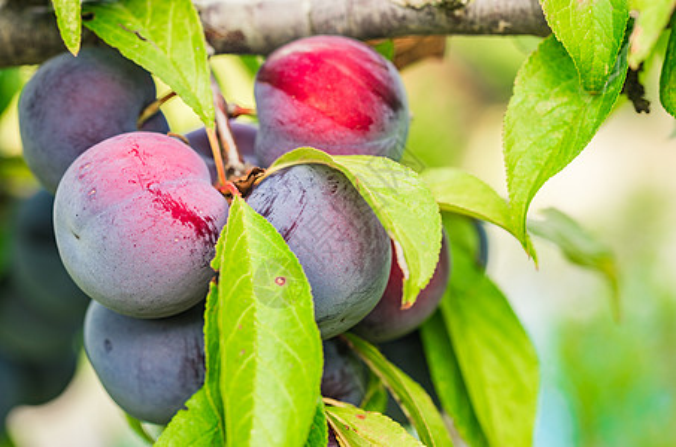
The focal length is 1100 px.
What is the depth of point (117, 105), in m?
0.329
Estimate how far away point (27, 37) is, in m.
0.352
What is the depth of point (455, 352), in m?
0.361
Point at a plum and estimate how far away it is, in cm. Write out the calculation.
Location: (139, 224)
Endpoints: (121, 134), (157, 316)
Size in the image = sqrt((157 - 121)**2 + (316 - 134)**2) = 186 px
Physical size ~ 4.7 cm
Depth = focal length * physical size / size in the image = 1100 * 4.7 / 186 = 27.8 cm
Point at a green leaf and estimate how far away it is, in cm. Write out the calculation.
Location: (549, 121)
Endpoints: (514, 227), (572, 61)
Size in the image = sqrt((572 - 514)**2 + (227 - 61)**2) = 176 px
Physical size ~ 4.5 cm
Depth = focal length * physical size / size in the image = 1100 * 4.5 / 176 = 28.1 cm
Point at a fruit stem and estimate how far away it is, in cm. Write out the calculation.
Location: (226, 134)
Endpoints: (212, 75), (236, 176)
Size in the image = sqrt((236 - 212)**2 + (176 - 75)**2) = 104 px
Physical size ~ 3.0 cm
Depth = focal length * physical size / size in the image = 1100 * 3.0 / 104 = 31.7 cm
